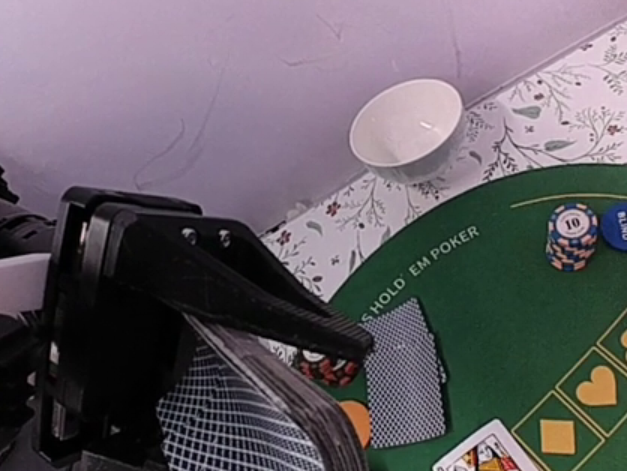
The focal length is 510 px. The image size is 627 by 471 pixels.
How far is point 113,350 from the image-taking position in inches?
5.99

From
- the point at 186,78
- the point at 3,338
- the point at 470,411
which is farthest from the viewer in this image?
the point at 186,78

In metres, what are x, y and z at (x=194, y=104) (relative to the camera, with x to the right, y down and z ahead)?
(-0.127, -0.141, 0.526)

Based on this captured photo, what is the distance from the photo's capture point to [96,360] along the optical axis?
14.8cm

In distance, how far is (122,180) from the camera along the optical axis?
563mm

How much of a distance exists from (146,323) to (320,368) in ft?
0.891

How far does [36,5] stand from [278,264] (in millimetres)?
413

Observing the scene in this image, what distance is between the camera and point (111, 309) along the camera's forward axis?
0.484ft

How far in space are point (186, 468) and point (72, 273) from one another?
2.74 inches

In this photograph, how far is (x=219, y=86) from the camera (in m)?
0.521

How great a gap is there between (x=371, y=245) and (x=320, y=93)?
0.184 m

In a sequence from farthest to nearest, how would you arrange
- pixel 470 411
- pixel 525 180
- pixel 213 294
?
1. pixel 525 180
2. pixel 470 411
3. pixel 213 294

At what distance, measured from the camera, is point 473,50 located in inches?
22.00

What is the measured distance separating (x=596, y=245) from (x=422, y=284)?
0.154m

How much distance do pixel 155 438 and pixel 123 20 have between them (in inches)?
16.45

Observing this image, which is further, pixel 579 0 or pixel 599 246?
pixel 579 0

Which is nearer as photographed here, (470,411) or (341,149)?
(470,411)

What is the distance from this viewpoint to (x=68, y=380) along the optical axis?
0.148 meters

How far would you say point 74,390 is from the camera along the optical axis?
5.79 inches

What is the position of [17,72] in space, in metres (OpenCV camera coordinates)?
(-0.300, -0.168, 0.443)

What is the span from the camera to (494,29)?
545mm

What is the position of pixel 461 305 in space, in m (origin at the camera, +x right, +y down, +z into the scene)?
(0.122, 0.057, 0.408)
